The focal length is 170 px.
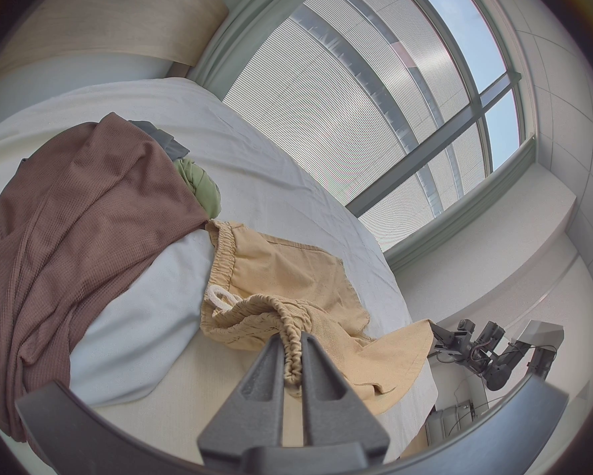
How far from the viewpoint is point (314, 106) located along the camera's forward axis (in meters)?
0.988

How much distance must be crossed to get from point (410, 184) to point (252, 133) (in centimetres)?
136.0

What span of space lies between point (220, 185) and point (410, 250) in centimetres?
206.9

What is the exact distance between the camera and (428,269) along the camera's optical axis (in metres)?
1.761

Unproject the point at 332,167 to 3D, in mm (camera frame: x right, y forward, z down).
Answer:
(285, 1312, -554)

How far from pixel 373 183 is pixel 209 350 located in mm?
1637

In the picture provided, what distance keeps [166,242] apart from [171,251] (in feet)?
0.039

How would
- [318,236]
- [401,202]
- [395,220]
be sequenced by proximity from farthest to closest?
[395,220]
[401,202]
[318,236]

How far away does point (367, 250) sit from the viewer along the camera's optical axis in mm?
1039

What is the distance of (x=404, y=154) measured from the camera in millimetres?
1282

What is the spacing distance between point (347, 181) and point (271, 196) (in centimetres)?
110.0

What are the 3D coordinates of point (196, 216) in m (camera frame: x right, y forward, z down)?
(-0.138, 0.217, -0.030)

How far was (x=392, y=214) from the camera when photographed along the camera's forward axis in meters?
1.577

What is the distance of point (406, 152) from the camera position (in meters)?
1.270

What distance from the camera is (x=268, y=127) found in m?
1.051

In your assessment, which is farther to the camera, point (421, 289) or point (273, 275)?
point (421, 289)

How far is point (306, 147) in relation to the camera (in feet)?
3.863

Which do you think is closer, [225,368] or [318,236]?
[225,368]

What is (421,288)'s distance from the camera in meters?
1.735

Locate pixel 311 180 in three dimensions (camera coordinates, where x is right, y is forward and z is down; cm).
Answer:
(9.9, 107.0, -36.2)

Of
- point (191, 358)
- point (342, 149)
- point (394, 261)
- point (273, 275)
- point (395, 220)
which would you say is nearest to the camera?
point (191, 358)

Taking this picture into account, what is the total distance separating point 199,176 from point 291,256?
0.254m

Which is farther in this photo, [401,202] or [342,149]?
[401,202]
